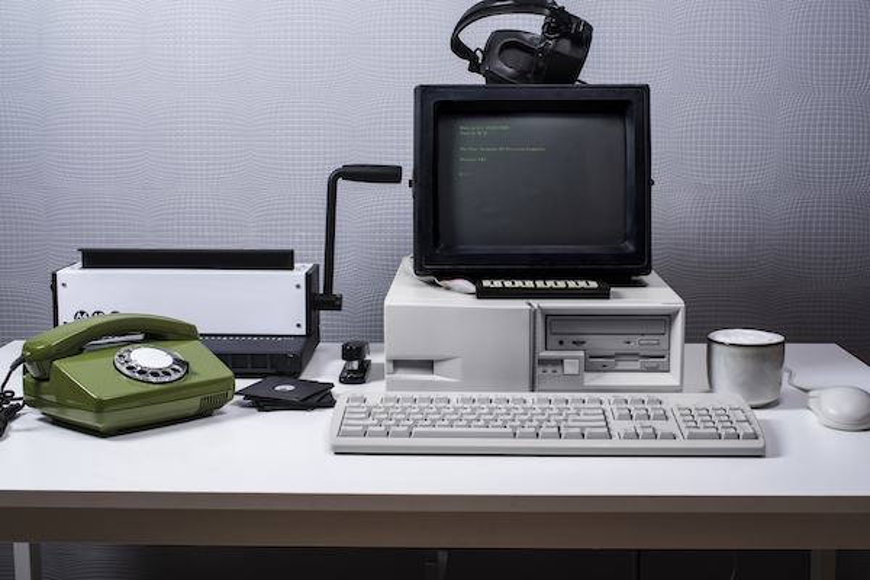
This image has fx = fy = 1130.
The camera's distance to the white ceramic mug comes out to 1.3 m.
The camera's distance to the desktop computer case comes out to 1.3 m.
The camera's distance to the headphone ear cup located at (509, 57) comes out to 1.5 m.
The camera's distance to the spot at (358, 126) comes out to 1.8 m.
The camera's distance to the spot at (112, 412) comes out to 1.2 m.
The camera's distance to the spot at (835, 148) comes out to 1.8 m.
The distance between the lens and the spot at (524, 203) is 1.4 m.
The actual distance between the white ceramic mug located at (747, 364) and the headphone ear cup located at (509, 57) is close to 0.5 m.
